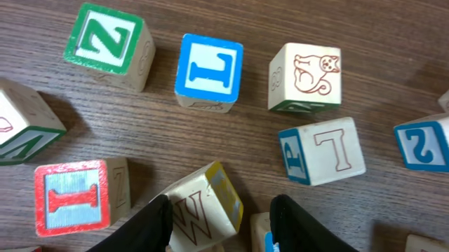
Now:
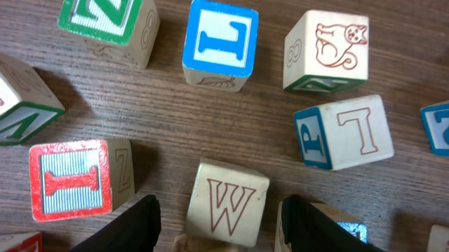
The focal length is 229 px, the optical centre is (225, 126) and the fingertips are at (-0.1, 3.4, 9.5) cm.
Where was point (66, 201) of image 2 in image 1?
[67, 217]
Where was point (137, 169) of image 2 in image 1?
[133, 186]
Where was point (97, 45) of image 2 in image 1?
[98, 74]
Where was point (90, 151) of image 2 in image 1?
[91, 171]
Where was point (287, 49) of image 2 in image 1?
[271, 74]
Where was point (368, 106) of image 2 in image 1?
[342, 127]
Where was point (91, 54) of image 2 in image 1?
[92, 79]
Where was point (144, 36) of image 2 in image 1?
[140, 64]
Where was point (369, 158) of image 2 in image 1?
[343, 174]
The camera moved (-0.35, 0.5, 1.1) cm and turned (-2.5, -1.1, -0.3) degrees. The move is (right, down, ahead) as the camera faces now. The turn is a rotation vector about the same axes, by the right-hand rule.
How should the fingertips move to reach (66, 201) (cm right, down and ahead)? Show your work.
In image 1: (67, 217)
Lens distortion: small
Corrected for the turn = (67, 217) rotated by (2.5, 1.1, 0.3) degrees = (75, 204)
Shift in x = 75 - 66 = 9 px, too small to triangulate
Depth: about 8.9 cm
Right of the camera: about -6.3 cm
Down from the camera: about 3.0 cm
Offset = (right, down, depth) - fingertips = (-6.3, 3.0, 8.9) - (-0.1, 3.4, 9.5) = (-6.2, -0.4, -0.6) cm
If I closed now, would that point be between the fingertips? no
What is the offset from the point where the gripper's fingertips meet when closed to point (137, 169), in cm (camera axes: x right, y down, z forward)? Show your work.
In image 1: (133, 186)
Lens distortion: small
Corrected for the turn = (133, 186) rotated by (2.5, 1.1, 0.3) degrees = (139, 175)
Shift in y = 175 - 169 = 6 px, too small to triangulate
Depth: about 12.0 cm
Right of the camera = (x - centre x) * depth / focal length = (137 - 225) * 12.0 / 229 = -4.6 cm
Down from the camera = (y - centre y) * depth / focal length = (169 - 126) * 12.0 / 229 = 2.3 cm
Offset = (right, down, depth) - fingertips = (-4.6, 2.3, 12.0) - (-0.1, 3.4, 9.5) = (-4.5, -1.1, 2.5) cm
If I closed now, would that point be between the fingertips? no
